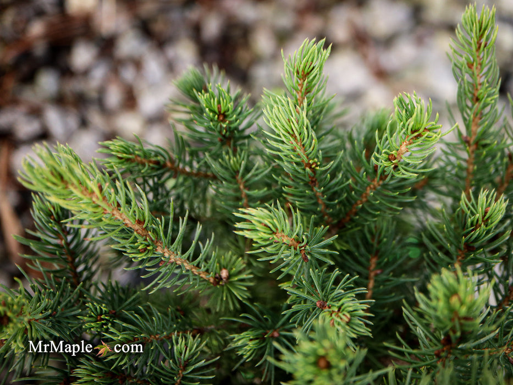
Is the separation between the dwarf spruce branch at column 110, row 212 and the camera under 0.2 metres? Yes.
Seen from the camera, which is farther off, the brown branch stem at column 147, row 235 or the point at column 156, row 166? point at column 156, row 166
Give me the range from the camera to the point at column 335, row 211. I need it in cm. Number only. 18.6
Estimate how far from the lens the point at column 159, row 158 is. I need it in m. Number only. 0.192
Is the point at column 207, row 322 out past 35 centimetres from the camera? No.
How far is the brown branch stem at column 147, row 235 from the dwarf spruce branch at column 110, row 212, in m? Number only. 0.016
